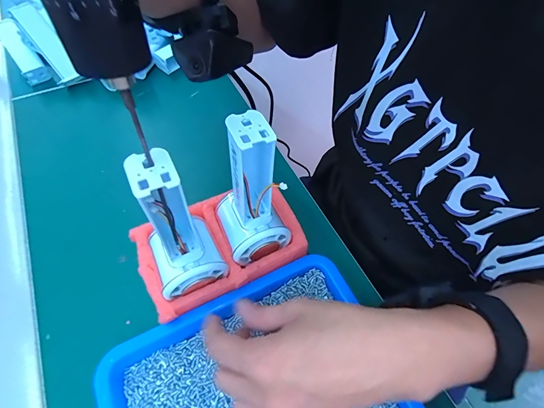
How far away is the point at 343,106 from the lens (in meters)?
0.323

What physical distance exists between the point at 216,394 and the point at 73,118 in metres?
0.431

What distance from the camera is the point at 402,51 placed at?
235 mm

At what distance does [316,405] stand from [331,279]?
12.5 cm

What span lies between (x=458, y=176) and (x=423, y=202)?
4.6 cm

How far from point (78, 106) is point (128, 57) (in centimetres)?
42.2

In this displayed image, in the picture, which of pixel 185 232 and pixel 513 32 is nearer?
pixel 513 32

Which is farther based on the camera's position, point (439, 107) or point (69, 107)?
point (69, 107)

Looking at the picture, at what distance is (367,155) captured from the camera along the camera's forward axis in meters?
0.309

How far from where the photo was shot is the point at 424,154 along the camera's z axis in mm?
268

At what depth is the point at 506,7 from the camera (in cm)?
17.1

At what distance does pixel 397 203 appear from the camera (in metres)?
0.315

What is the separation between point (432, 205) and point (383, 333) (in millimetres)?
156

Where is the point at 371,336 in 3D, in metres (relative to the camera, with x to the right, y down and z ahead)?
(0.057, 0.076, 0.178)

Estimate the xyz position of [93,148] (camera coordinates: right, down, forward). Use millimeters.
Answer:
(-272, -84, 491)

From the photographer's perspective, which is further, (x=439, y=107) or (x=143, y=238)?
(x=143, y=238)

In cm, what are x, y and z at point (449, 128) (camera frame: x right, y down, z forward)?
(13.8, -5.9, 23.9)

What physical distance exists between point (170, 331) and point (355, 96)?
0.271 metres

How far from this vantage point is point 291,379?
173 mm

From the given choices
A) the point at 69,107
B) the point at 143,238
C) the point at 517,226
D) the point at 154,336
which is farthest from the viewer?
the point at 69,107

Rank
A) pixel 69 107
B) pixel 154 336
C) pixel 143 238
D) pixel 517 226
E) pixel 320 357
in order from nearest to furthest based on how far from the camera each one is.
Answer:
pixel 320 357 < pixel 517 226 < pixel 154 336 < pixel 143 238 < pixel 69 107

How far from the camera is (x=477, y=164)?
23.4 centimetres

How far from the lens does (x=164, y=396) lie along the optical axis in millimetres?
254
